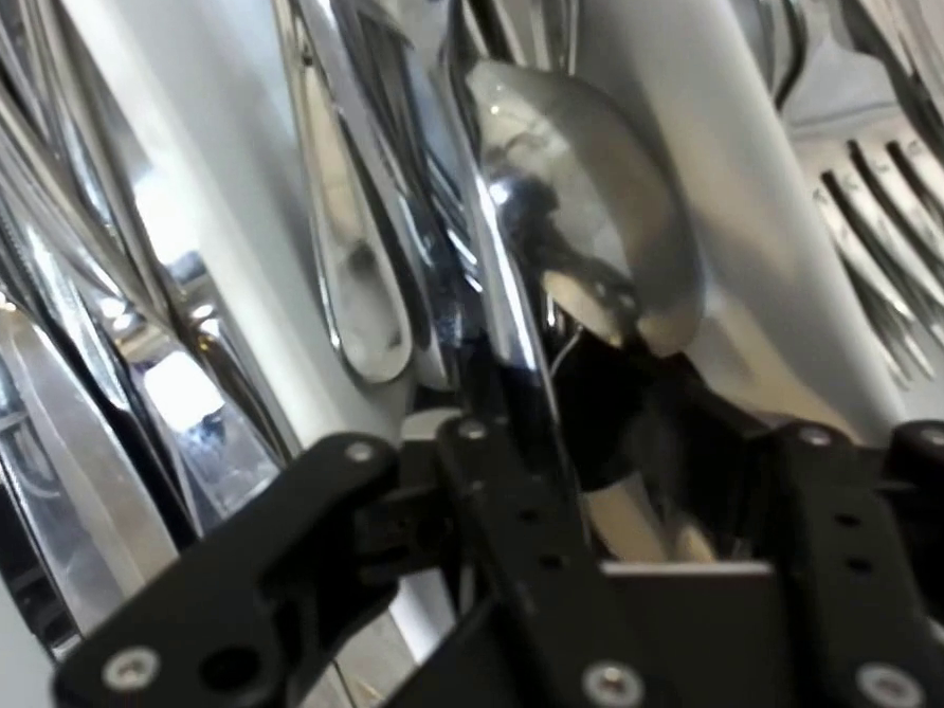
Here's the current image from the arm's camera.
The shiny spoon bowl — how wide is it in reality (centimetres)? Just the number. 3.3
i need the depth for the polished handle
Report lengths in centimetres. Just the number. 14.5
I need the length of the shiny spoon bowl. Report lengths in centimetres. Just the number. 6.4
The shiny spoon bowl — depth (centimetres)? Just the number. 14.3
